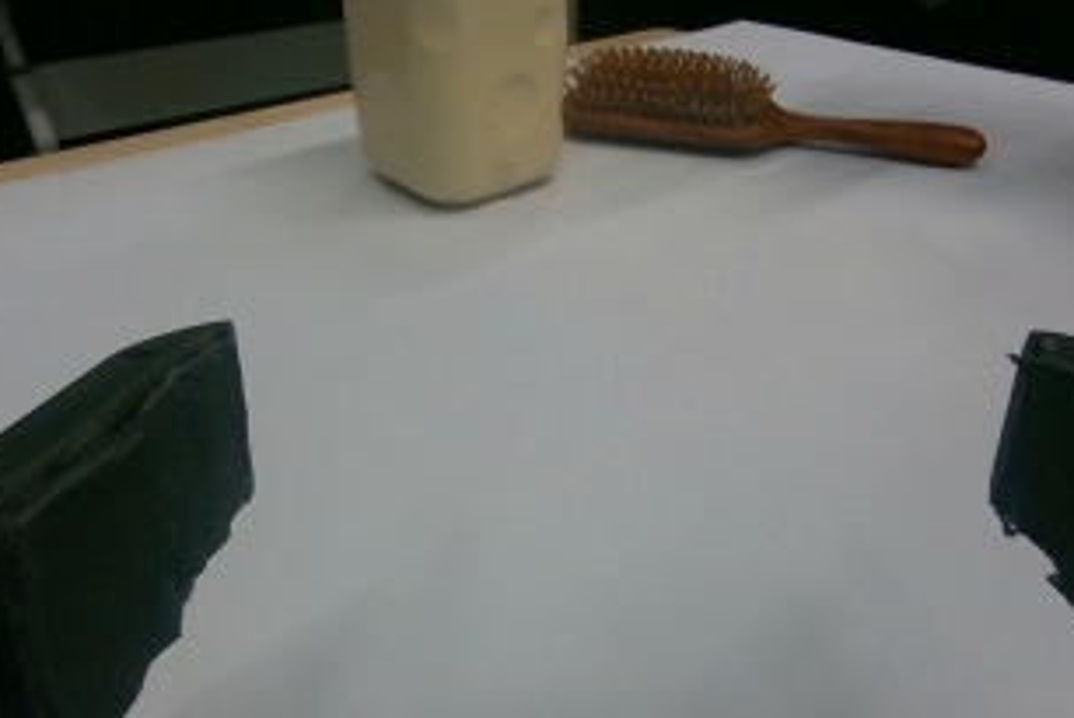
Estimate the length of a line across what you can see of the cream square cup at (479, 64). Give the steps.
Real size ≈ 9.9 cm
Endpoints: (351, 64), (564, 64)
Size in pixels = 564 - 351 = 213 px
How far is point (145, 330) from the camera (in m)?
0.263
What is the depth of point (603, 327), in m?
0.272
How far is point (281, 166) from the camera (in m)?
0.396
